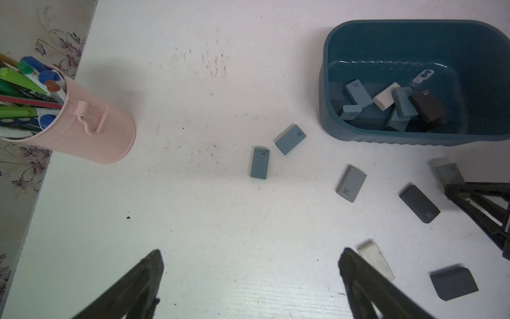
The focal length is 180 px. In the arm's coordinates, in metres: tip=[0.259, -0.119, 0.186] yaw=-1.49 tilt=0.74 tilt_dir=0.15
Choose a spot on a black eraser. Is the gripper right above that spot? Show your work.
Black eraser: at (413, 197)
Spot straight below the gripper: (260, 227)
Gap right in the image ≈ 0.219 m
Gap up in the image ≈ 0.037 m
Image right, in the arm's axes = (cos(yaw), sin(yaw)) = (cos(-1.49), sin(-1.49)) = (0.081, -0.997)
Image up, in the arm's axes = (-sin(yaw), cos(yaw)) = (0.997, 0.081)
Move = gap right · image right + gap up · image up = 0.219 · (0.081, -0.997) + 0.037 · (0.997, 0.081) = (0.055, -0.215) m
New position = tip + move = (0.259, -0.119) + (0.055, -0.215) = (0.314, -0.334) m
Length of the move = √(0.055² + (-0.215)²) = 0.222 m
Lined up (within 0.02 m)? 0.222 ≥ 0.02, so no
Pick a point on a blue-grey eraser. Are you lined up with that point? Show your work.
Blue-grey eraser: at (294, 135)
Spot straight below the gripper: (260, 227)
Gap right in the image ≈ 0.058 m
Gap up in the image ≈ 0.130 m
Image right, in the arm's axes = (cos(yaw), sin(yaw)) = (cos(-1.49), sin(-1.49)) = (0.081, -0.997)
Image up, in the arm's axes = (-sin(yaw), cos(yaw)) = (0.997, 0.081)
Move = gap right · image right + gap up · image up = 0.058 · (0.081, -0.997) + 0.130 · (0.997, 0.081) = (0.134, -0.047) m
New position = tip + move = (0.259, -0.119) + (0.134, -0.047) = (0.393, -0.166) m
Length of the move = √(0.134² + (-0.047)²) = 0.142 m
Lined up (within 0.02 m)? 0.142 ≥ 0.02, so no
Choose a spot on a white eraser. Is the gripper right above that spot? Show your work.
White eraser: at (383, 100)
Spot straight below the gripper: (260, 227)
Gap right in the image ≈ 0.199 m
Gap up in the image ≈ 0.179 m
Image right, in the arm's axes = (cos(yaw), sin(yaw)) = (cos(-1.49), sin(-1.49)) = (0.081, -0.997)
Image up, in the arm's axes = (-sin(yaw), cos(yaw)) = (0.997, 0.081)
Move = gap right · image right + gap up · image up = 0.199 · (0.081, -0.997) + 0.179 · (0.997, 0.081) = (0.195, -0.184) m
New position = tip + move = (0.259, -0.119) + (0.195, -0.184) = (0.454, -0.303) m
Length of the move = √(0.195² + (-0.184)²) = 0.268 m
Lined up (within 0.02 m)? 0.268 ≥ 0.02, so no
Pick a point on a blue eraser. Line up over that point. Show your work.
Blue eraser: at (358, 94)
Spot straight below the gripper: (260, 227)
Gap right in the image ≈ 0.163 m
Gap up in the image ≈ 0.190 m
Image right, in the arm's axes = (cos(yaw), sin(yaw)) = (cos(-1.49), sin(-1.49)) = (0.081, -0.997)
Image up, in the arm's axes = (-sin(yaw), cos(yaw)) = (0.997, 0.081)
Move = gap right · image right + gap up · image up = 0.163 · (0.081, -0.997) + 0.190 · (0.997, 0.081) = (0.203, -0.147) m
New position = tip + move = (0.259, -0.119) + (0.203, -0.147) = (0.462, -0.266) m
Length of the move = √(0.203² + (-0.147)²) = 0.251 m
Lined up before the move (within 0.02 m)? 0.251 ≥ 0.02, so no
